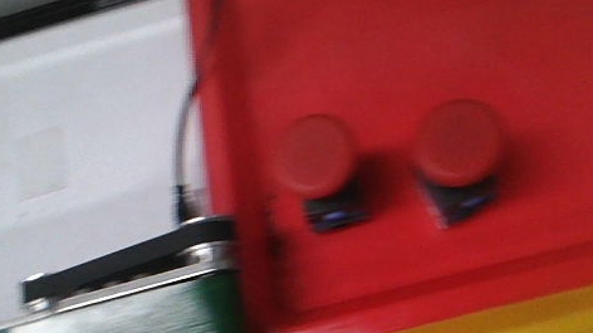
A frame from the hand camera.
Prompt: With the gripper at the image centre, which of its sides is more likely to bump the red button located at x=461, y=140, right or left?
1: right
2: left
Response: 1

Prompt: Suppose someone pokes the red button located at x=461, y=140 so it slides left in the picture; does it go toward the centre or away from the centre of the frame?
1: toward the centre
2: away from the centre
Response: 1

